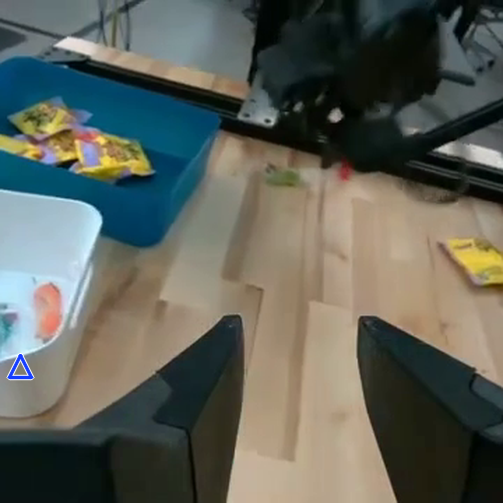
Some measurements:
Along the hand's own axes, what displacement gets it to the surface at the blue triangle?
left 0.143 m, down 0.086 m, forward 0.114 m
